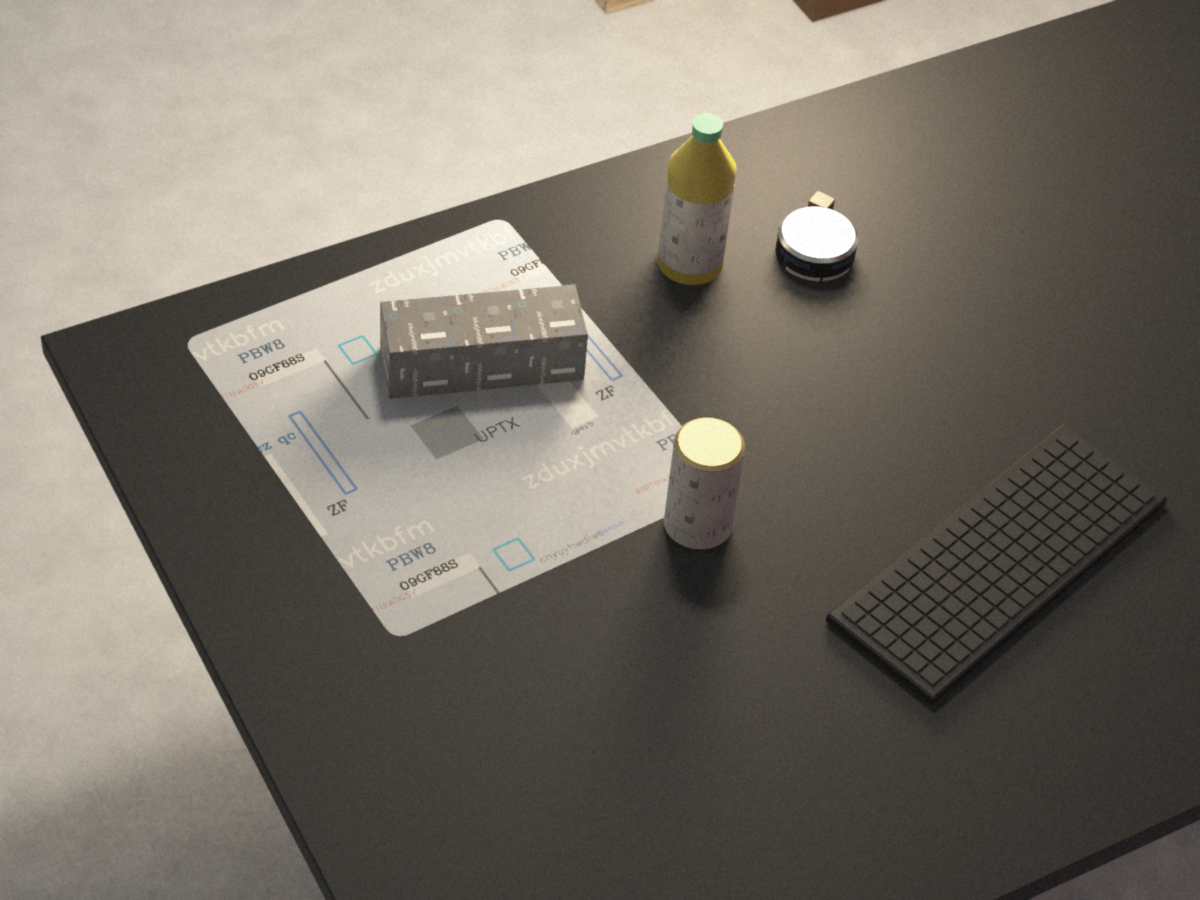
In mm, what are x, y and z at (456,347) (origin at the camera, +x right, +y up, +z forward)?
(-140, 100, 2398)

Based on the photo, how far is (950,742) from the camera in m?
2.206

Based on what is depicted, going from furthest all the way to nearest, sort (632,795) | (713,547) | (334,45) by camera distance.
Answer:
(334,45) → (713,547) → (632,795)

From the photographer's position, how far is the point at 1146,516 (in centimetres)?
238.3

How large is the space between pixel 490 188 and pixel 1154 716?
1577mm

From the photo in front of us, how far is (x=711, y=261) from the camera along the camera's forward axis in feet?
8.373

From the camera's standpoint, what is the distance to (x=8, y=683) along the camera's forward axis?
9.546 ft

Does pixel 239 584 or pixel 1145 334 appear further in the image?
pixel 1145 334

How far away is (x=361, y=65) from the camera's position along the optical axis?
3.689m

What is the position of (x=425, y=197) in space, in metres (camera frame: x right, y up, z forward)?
(-0.250, 0.361, 3.508)

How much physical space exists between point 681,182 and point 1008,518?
1.546 ft

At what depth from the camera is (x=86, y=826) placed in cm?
278.7

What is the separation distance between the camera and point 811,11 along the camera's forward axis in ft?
12.500

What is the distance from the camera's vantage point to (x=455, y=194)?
351.6 cm

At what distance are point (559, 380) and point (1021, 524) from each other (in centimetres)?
48.0

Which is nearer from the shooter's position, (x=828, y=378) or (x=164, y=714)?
(x=828, y=378)

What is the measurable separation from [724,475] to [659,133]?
4.802 feet
